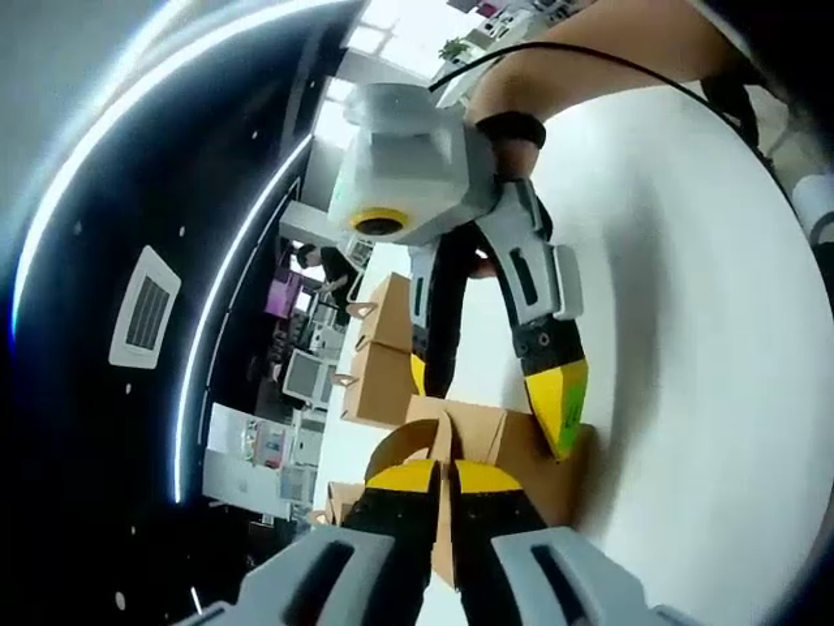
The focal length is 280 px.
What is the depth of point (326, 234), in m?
5.145
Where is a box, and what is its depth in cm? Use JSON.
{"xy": [378, 385], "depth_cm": 32.6}
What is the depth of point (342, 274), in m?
2.327
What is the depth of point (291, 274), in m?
2.749
